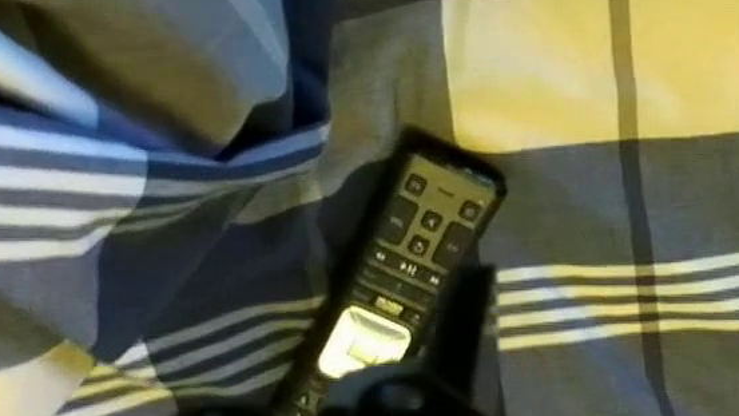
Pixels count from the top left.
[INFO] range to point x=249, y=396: 18.5in
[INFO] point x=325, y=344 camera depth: 17.7in
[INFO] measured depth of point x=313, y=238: 17.5in
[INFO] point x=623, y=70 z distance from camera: 16.5in
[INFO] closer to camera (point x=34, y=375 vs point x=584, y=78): Point x=34, y=375
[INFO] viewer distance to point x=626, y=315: 17.7in
